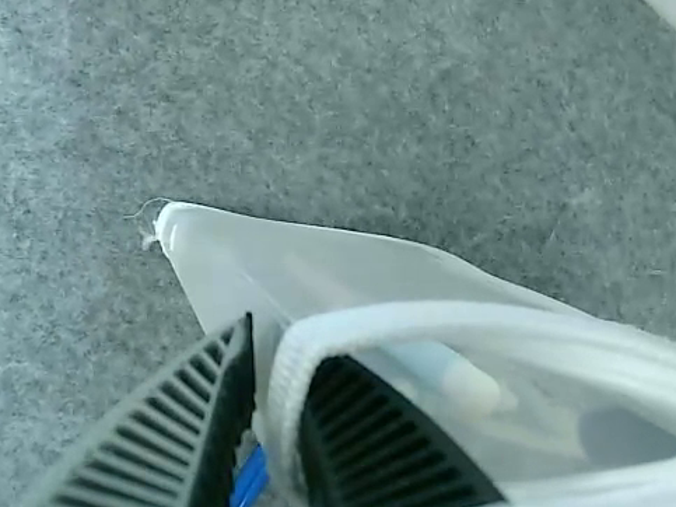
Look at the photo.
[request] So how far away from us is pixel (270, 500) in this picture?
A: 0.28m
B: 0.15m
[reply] A
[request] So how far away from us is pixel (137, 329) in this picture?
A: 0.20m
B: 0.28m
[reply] B
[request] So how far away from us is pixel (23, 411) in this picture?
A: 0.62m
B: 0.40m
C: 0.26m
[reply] C
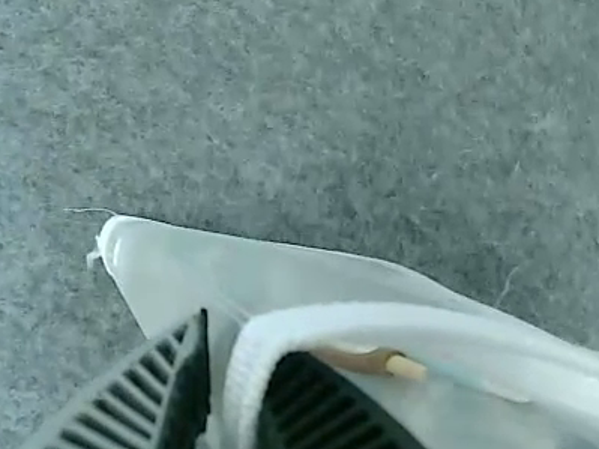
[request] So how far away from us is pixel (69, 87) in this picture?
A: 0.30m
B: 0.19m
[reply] A
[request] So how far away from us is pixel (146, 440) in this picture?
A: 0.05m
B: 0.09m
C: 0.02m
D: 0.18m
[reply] B
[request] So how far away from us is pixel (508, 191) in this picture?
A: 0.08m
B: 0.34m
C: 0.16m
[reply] B
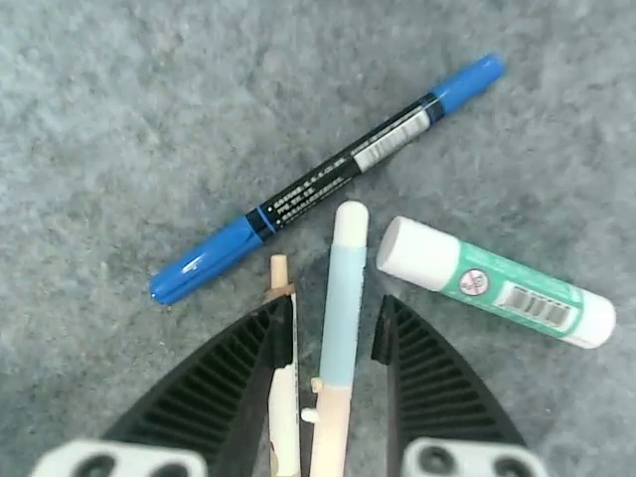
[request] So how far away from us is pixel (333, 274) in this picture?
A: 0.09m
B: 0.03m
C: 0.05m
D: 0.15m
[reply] D
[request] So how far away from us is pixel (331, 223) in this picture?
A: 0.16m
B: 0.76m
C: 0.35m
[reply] A
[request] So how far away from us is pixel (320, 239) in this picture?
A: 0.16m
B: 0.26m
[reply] A
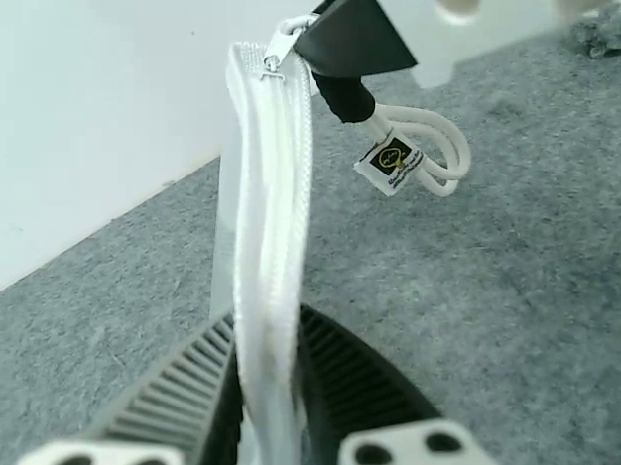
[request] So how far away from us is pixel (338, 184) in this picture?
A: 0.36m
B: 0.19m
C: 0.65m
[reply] A
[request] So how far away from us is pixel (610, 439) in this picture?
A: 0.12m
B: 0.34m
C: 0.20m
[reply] C
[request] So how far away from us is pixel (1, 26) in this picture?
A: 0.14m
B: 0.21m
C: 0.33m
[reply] C
